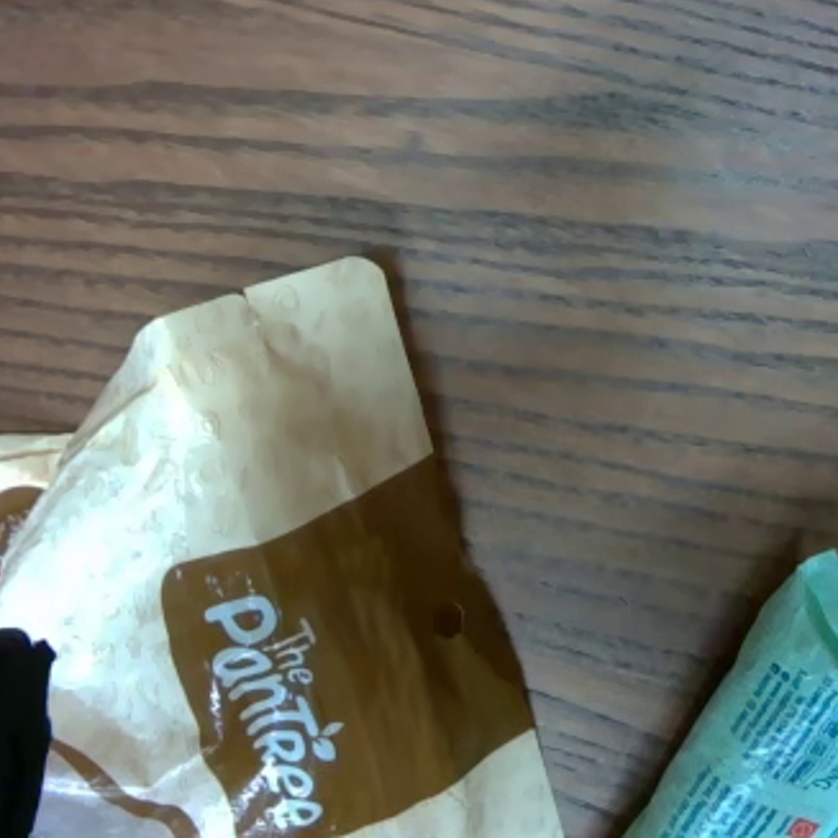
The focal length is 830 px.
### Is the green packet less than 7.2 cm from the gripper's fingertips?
No.

